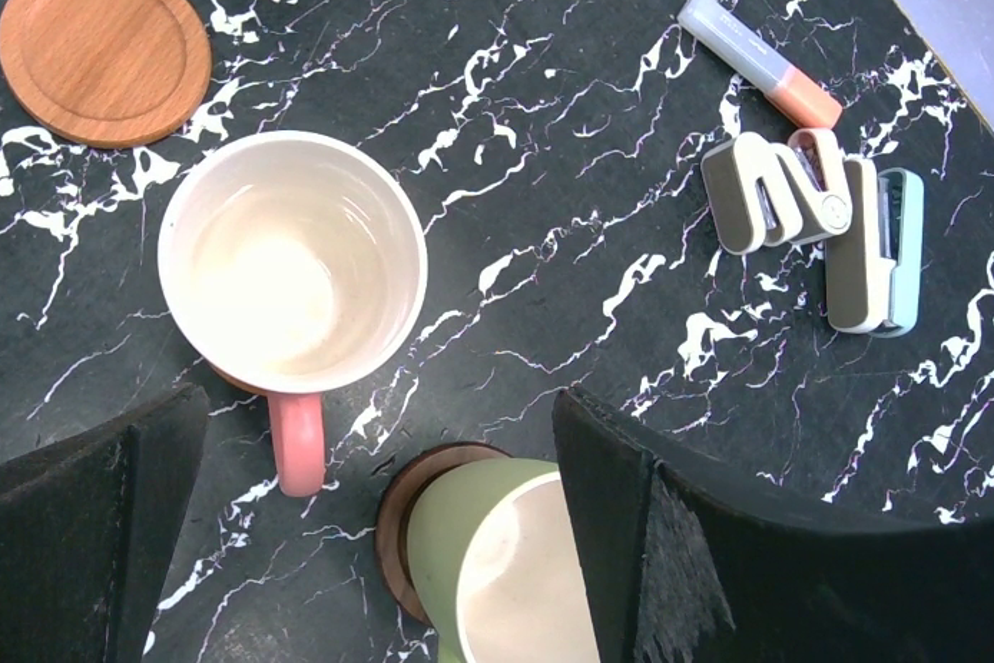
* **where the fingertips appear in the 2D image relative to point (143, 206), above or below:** Below
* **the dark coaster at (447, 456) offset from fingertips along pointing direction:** 0.062m
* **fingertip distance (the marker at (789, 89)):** 0.362m
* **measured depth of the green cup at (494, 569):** 0.305m
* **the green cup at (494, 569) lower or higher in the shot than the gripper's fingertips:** Lower
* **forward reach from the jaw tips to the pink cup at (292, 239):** 0.128m
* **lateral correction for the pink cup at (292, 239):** Left
